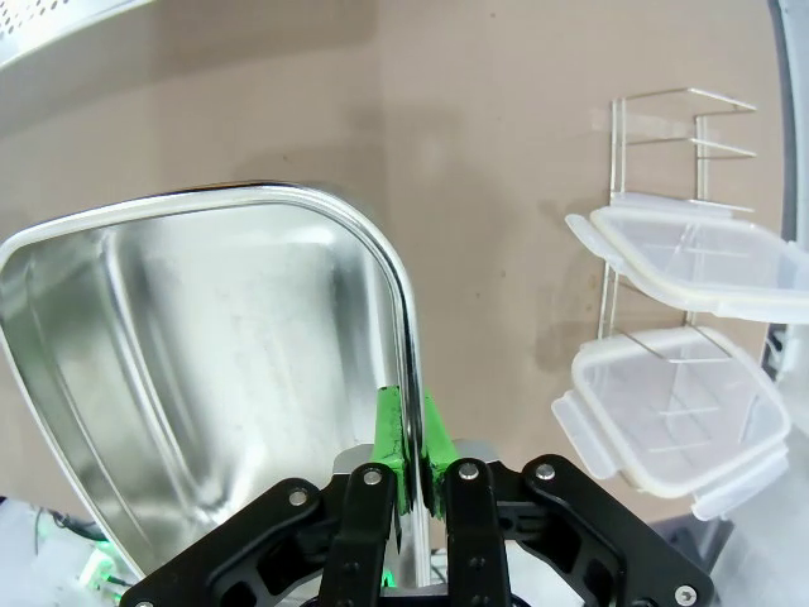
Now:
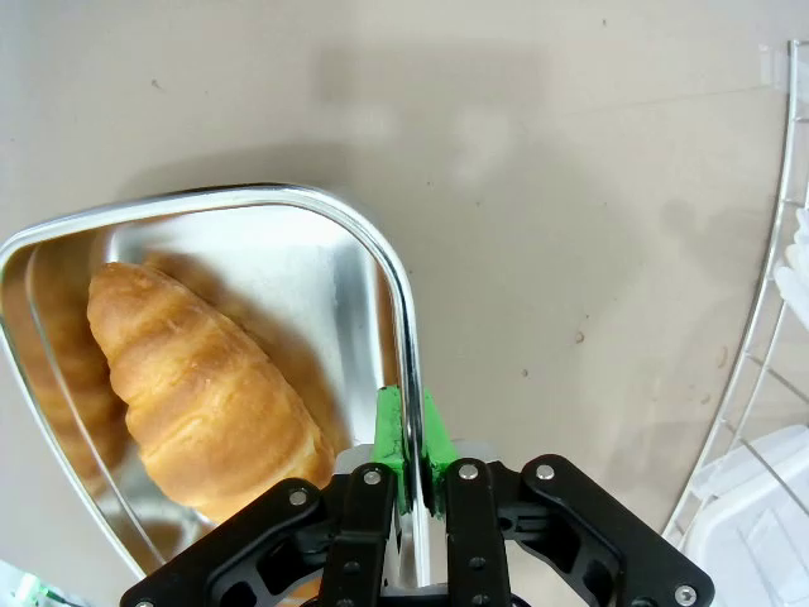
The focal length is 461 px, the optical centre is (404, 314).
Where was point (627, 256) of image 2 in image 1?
[522, 228]
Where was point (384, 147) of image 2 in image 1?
[402, 187]
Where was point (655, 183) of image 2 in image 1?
[532, 192]
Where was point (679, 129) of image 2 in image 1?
[542, 163]
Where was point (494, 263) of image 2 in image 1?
[456, 237]
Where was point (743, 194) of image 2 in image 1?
[586, 190]
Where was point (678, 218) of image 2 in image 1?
[547, 207]
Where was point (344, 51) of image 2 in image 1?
[381, 143]
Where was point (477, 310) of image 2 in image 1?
[450, 261]
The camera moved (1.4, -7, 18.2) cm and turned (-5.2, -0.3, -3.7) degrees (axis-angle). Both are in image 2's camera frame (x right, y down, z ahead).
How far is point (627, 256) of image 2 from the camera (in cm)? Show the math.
In image 1: (522, 228)
Lens distortion: too large to triangulate
Depth ≈ 16.3 cm
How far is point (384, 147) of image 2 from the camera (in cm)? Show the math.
In image 1: (402, 187)
Lens distortion: small
Corrected for the turn = (402, 187) rotated by (5.2, 0.3, 3.7) degrees = (414, 141)
Shift in x = 414 - 384 = 30 px
Pixels from centre = 414 - 404 = 10 px
Depth = (focal length * move right - pixels from centre * move ahead) / shift = (461 * 1.4 - 10 * 18.2) / 30 = (645.4 - 182) / 30 = 463.4 / 30 = 15.4 cm
